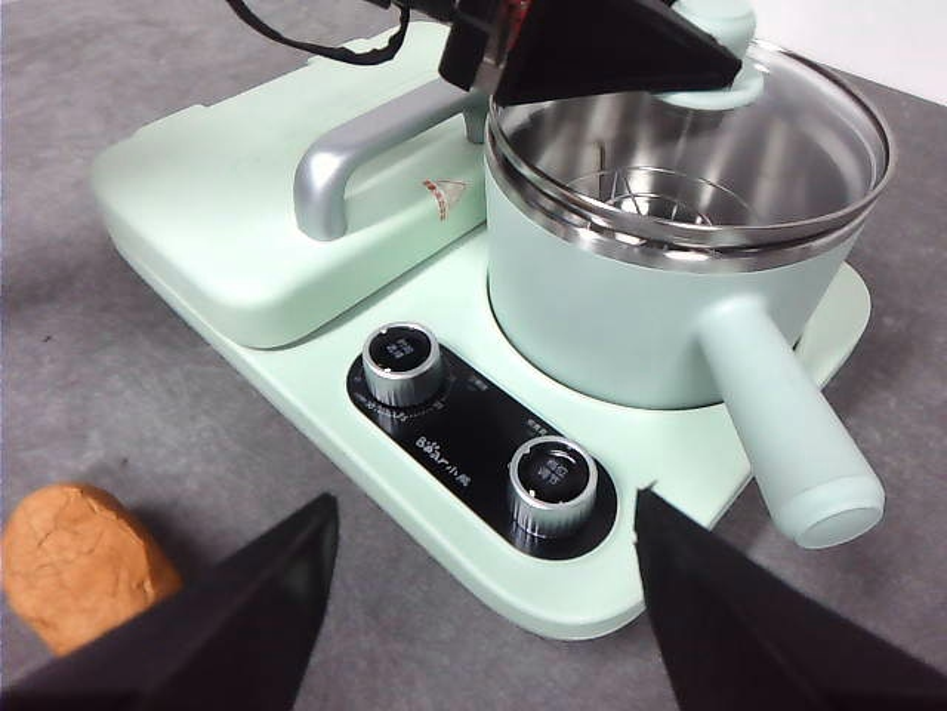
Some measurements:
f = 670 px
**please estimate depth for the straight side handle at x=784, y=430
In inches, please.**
8.1 inches

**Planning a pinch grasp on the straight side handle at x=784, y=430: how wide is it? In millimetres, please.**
30 millimetres

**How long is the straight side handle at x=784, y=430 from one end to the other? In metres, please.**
0.087 metres

